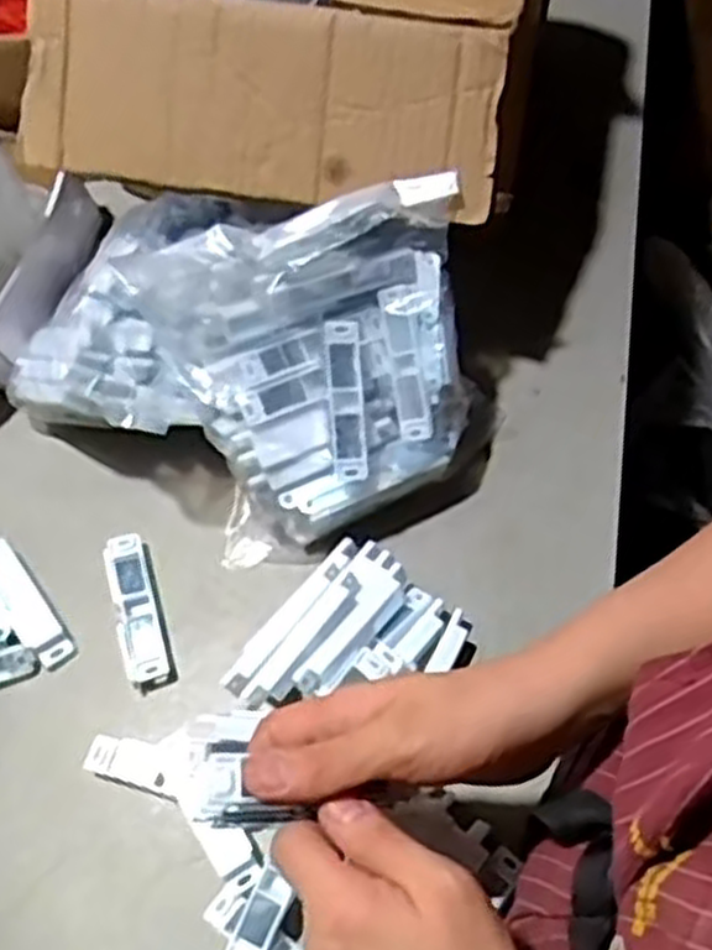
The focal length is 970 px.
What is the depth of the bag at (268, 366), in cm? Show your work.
Edge pixels: (9, 389), (466, 389)
True size ≈ 28.6 cm
Apparent size = 466 - 9 = 457 px
Depth = focal length · true size / apparent size = 970 · 28.6 / 457 = 60.7 cm
